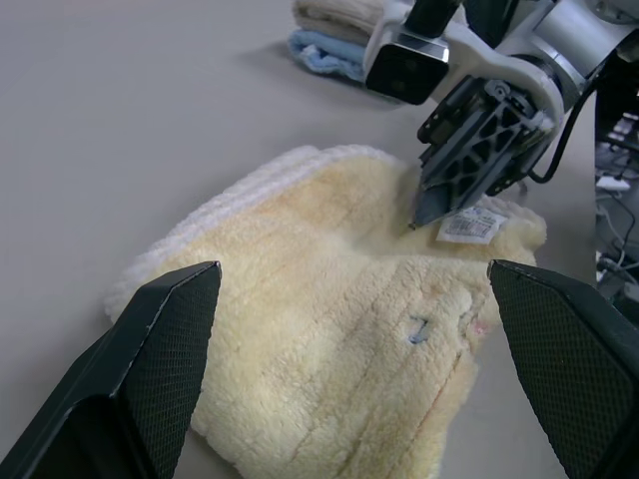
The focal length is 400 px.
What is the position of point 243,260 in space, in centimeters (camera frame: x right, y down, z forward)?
(-2.9, 0.7, 14.5)

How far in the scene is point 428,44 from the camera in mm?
208

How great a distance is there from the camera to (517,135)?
0.19 meters

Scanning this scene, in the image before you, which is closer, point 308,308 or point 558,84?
point 308,308

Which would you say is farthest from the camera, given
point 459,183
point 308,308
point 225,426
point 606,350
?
point 459,183

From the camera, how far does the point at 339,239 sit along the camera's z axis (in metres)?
0.17

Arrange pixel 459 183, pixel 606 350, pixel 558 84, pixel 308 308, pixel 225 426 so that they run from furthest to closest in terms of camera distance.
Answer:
pixel 558 84
pixel 459 183
pixel 308 308
pixel 225 426
pixel 606 350

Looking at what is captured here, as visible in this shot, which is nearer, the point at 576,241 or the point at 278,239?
the point at 278,239

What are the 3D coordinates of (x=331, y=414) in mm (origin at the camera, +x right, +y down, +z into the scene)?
(3, 51, 116)

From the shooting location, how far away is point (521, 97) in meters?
0.20

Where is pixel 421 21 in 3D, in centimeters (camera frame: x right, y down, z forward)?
(5.3, -11.6, 20.3)

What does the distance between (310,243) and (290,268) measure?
0.059ft

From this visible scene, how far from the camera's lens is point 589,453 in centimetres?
6.3

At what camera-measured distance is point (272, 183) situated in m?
0.18

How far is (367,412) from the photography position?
0.12 m

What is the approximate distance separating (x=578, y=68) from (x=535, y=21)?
3.8cm

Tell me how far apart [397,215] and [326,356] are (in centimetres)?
8.7

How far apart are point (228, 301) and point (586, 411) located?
3.96 inches

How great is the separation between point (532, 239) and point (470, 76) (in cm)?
9.7

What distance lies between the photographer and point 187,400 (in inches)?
3.05

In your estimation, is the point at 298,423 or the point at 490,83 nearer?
the point at 298,423

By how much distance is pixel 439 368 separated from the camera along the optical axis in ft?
0.41

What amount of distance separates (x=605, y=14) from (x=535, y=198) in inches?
4.73
